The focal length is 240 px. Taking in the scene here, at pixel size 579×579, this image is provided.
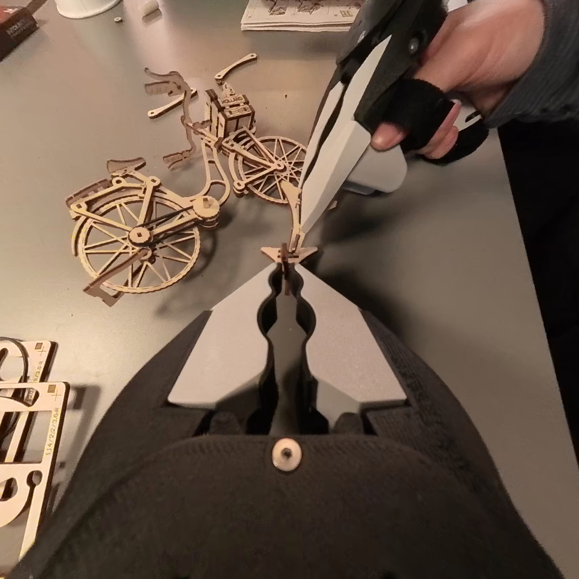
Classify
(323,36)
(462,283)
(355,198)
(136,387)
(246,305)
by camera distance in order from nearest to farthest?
(136,387)
(246,305)
(462,283)
(355,198)
(323,36)

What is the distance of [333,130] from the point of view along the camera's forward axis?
0.455ft

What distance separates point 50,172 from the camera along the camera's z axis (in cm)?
22.1

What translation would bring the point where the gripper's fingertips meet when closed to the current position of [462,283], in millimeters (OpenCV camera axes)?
(113, 11, 7)

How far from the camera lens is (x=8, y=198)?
211 millimetres

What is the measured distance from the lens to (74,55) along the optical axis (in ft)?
0.970

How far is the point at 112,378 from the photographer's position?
0.488 ft

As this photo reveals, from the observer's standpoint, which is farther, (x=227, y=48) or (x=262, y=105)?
(x=227, y=48)

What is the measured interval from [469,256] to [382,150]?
0.093m

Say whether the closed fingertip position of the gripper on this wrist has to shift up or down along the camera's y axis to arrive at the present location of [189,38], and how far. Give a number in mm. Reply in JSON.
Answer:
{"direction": "up", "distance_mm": 292}

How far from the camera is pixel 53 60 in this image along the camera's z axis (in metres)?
0.295

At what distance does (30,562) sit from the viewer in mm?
40

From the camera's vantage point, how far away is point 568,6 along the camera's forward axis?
0.399 feet

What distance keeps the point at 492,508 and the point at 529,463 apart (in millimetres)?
120

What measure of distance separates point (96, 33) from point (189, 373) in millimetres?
483

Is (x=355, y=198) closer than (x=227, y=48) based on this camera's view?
Yes

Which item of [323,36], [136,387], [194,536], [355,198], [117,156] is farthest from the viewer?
[323,36]

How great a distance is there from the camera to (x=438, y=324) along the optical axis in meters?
0.150

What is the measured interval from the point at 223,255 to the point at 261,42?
286 millimetres

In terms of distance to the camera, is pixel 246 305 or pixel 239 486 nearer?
pixel 239 486

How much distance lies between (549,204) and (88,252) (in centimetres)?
42.3

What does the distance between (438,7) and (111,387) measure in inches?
10.05

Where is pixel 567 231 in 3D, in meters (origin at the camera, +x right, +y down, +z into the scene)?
(0.271, -0.057, 0.237)

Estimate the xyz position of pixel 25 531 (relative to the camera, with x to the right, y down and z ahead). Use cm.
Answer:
(-12.8, 11.7, 11.7)

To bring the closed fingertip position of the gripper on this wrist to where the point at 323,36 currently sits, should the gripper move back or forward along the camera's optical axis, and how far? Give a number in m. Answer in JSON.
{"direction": "forward", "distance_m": 0.129}

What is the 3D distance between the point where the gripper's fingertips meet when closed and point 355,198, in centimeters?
8.5

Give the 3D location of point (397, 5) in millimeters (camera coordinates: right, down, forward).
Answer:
(52, -138, 118)
